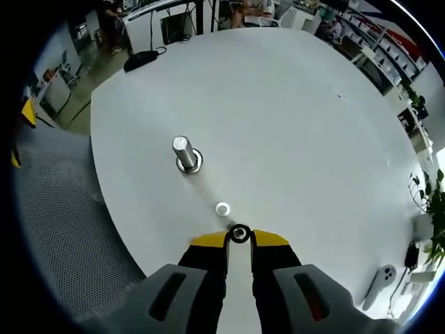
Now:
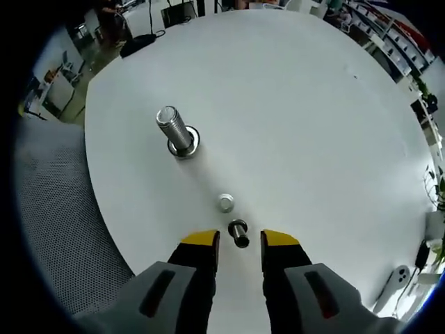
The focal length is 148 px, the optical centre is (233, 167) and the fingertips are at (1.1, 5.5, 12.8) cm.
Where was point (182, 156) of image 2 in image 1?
[188, 173]
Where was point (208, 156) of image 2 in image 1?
[209, 172]
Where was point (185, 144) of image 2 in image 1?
[191, 163]
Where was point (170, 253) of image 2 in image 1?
[180, 255]
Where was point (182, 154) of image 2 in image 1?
[188, 171]
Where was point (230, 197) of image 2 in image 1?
[227, 205]
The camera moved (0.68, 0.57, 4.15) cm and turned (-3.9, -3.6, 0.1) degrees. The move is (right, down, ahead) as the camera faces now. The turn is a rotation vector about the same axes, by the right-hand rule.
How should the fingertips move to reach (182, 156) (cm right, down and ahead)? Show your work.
In image 1: (188, 173)
Lens distortion: small
Corrected for the turn = (188, 173) rotated by (3.9, 3.6, -0.1) degrees = (198, 163)
Shift in x = 198 - 182 = 16 px
Pixels from centre = 198 - 233 = -35 px
Depth = (focal length · move right - pixels from centre · move ahead) / shift = (148 · 0.68 - (-35) · 4.15) / 16 = (100.64 - (-145.25)) / 16 = 245.89 / 16 = 15.4 cm
Right of the camera ≈ -5.5 cm
Down from the camera ≈ -1.1 cm
From the fingertips = (right, down, depth) - fingertips = (-5.5, -1.1, 15.4) - (1.1, 5.5, 12.8) = (-6.6, -6.6, 2.6) cm
Would closing now pinch that exact spot? no
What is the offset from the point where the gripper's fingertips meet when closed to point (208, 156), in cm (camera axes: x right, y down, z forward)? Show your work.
In image 1: (209, 172)
Lens distortion: small
Corrected for the turn = (209, 172) rotated by (3.9, 3.6, -0.1) degrees = (218, 162)
Shift in x = 218 - 208 = 10 px
Pixels from centre = 218 - 233 = -15 px
Depth = (focal length · move right - pixels from centre · move ahead) / shift = (148 · 0.68 - (-15) · 4.15) / 10 = (100.64 - (-62.25)) / 10 = 162.89 / 10 = 16.3 cm
Right of the camera = (x - centre x) · depth / focal length = (208 - 233) · 16.3 / 148 = -2.8 cm
Down from the camera = (y - centre y) · depth / focal length = (156 - 167) · 16.3 / 148 = -1.2 cm
From the fingertips = (right, down, depth) - fingertips = (-2.8, -1.2, 16.3) - (1.1, 5.5, 12.8) = (-3.9, -6.7, 3.5) cm
Would closing now pinch that exact spot? no
